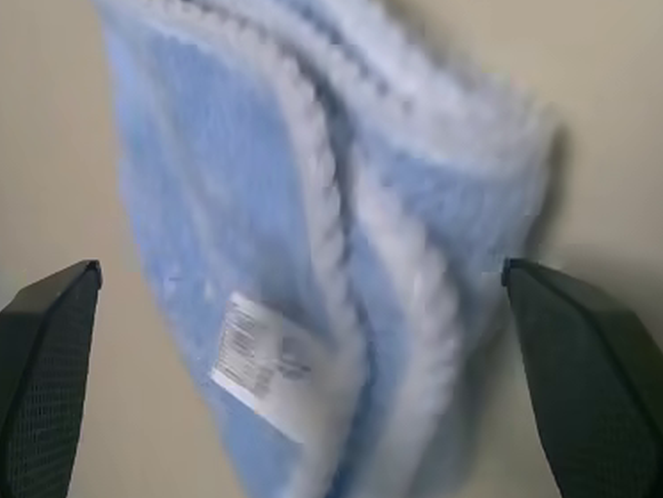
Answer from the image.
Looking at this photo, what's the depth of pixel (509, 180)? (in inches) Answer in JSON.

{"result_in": 5.2}

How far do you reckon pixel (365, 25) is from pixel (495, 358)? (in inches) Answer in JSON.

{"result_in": 3.2}

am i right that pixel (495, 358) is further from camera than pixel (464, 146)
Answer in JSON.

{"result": true}

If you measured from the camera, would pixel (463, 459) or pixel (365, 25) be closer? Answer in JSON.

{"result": "pixel (365, 25)"}

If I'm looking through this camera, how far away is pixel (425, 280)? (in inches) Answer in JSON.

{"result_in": 5.4}

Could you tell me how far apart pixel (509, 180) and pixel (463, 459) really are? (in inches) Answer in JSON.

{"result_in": 3.3}

